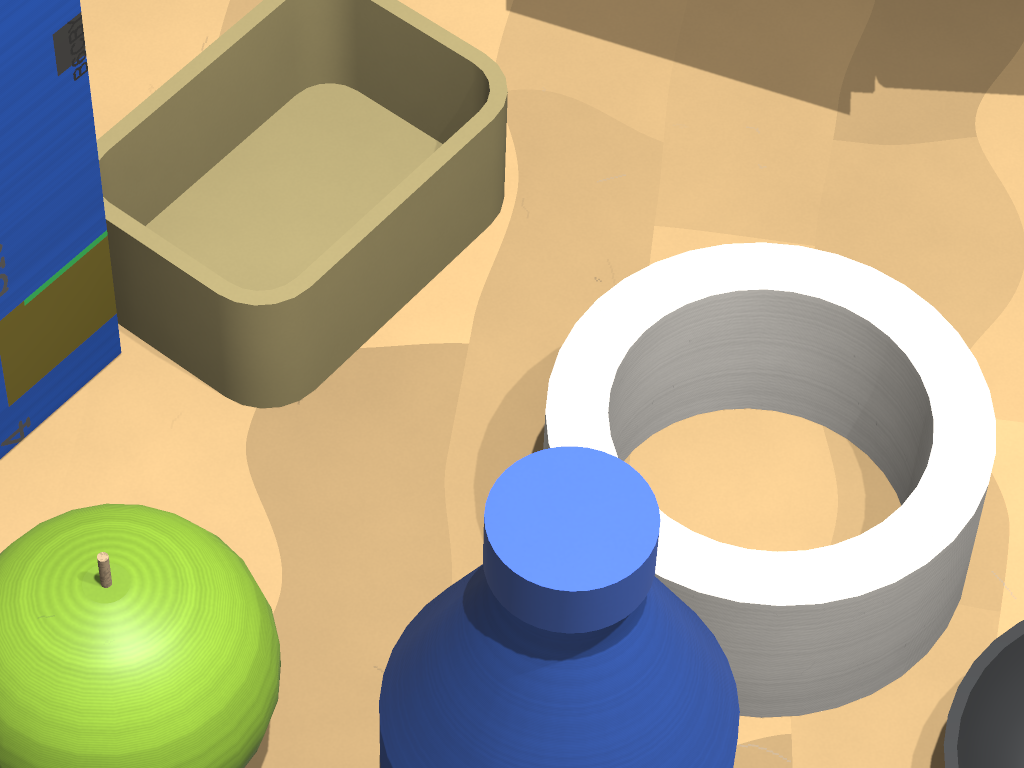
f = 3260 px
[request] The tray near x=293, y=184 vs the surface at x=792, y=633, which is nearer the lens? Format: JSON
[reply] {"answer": "surface at x=792, y=633"}
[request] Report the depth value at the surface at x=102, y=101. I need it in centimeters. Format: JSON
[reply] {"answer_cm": 88.0}
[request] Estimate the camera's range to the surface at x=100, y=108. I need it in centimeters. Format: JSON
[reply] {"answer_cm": 87.8}
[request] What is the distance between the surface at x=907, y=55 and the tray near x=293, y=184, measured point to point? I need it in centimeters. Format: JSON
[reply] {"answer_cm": 17.4}
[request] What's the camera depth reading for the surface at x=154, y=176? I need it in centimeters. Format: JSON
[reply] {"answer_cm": 84.0}
